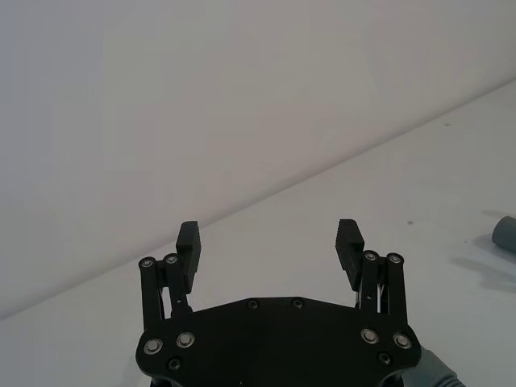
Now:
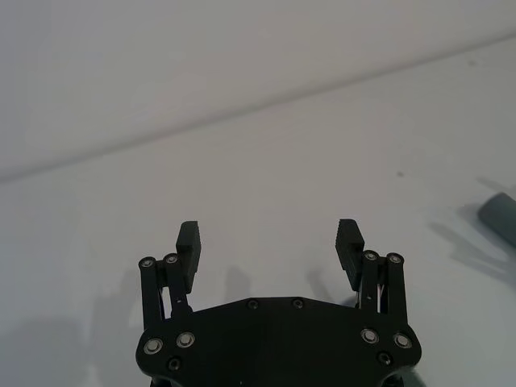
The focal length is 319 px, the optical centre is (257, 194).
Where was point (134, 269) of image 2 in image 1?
hidden
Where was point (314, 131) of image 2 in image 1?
[322, 201]
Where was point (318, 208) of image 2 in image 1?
[339, 263]
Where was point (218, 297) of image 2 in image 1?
hidden
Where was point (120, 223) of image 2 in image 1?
hidden
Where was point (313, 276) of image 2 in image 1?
hidden
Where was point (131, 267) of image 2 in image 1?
hidden
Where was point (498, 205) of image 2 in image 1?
[505, 227]
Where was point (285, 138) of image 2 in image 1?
[297, 211]
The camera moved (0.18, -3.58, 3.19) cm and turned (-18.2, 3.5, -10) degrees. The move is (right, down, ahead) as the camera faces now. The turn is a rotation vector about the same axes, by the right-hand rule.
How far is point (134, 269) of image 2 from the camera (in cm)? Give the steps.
In image 1: hidden, so can't triangulate
Depth by eye ≈ 24.9 cm
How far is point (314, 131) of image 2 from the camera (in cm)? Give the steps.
In image 1: (322, 201)
Lens distortion: small
Without the rotation = (322, 201) rotated by (18.2, -3.5, 10) degrees = (311, 108)
Parallax in y = 108 − 131 = -23 px
Pixels from centre = 108 − 194 = -86 px
Depth = (focal length × move down − pixels from centre × move ahead) ÷ parallax = (319 × (-3.58) − (-86) × 3.19) ÷ (-23) = (-1142.02 − (-274.34)) ÷ (-23) = -867.68 ÷ (-23) = 37.7 cm
